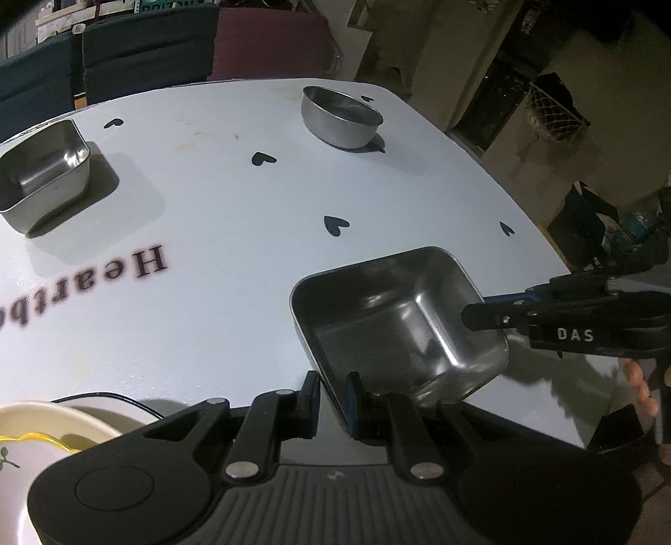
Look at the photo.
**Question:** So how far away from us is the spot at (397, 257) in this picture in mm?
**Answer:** Maybe 206 millimeters.

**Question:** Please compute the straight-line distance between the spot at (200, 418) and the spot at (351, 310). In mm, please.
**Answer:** Close to 148 millimeters.

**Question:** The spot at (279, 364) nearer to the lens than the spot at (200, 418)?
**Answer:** no

